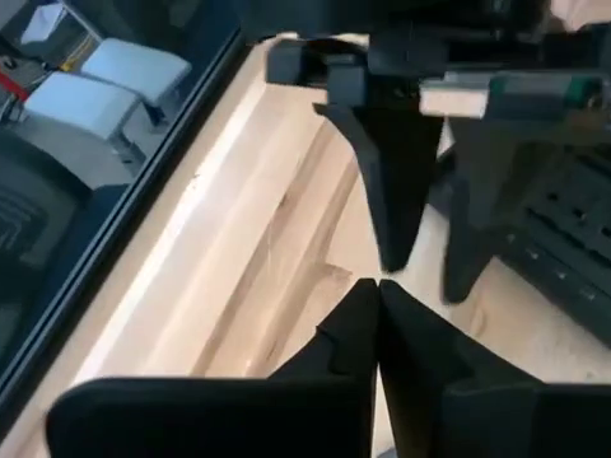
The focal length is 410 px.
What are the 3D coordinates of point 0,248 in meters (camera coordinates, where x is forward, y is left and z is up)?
(0.822, 0.586, -0.038)

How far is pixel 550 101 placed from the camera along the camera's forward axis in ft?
0.361

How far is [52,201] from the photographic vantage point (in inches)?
35.15

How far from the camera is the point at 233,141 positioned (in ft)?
1.383

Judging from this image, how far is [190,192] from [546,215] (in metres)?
0.309

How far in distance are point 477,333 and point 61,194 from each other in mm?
923

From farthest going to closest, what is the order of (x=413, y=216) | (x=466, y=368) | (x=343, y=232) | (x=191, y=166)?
1. (x=191, y=166)
2. (x=343, y=232)
3. (x=413, y=216)
4. (x=466, y=368)

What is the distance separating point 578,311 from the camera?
21.5 centimetres

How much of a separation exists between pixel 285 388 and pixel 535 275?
9.50 inches

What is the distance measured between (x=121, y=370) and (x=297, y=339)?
0.157 m

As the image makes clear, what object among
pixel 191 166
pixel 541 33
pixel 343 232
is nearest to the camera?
pixel 541 33

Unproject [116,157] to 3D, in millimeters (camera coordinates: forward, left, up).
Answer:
(754, 336, 128)

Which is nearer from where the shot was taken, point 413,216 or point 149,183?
point 413,216

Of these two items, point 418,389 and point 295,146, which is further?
point 295,146

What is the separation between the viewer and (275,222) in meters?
0.346

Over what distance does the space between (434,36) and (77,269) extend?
401 mm

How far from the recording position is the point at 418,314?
81 mm

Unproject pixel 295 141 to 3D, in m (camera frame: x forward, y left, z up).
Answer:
(0.383, 0.008, 0.080)

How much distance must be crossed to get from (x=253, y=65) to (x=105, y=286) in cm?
28.5

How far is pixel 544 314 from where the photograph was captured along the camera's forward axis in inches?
9.01

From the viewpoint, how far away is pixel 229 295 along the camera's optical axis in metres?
0.329

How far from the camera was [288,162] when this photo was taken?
37.5cm

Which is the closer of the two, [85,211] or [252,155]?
[252,155]
